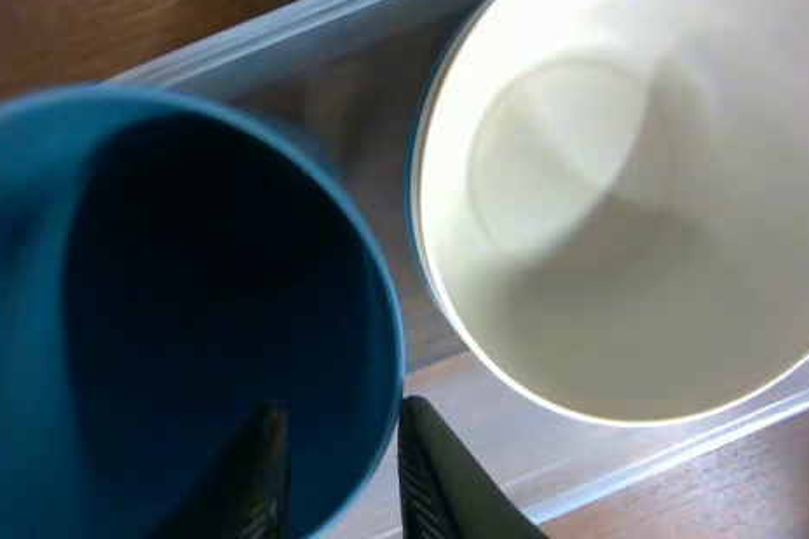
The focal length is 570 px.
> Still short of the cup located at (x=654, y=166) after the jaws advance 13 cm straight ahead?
yes
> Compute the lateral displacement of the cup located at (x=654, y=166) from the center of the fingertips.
For the cup located at (x=654, y=166): 13.5 cm right.
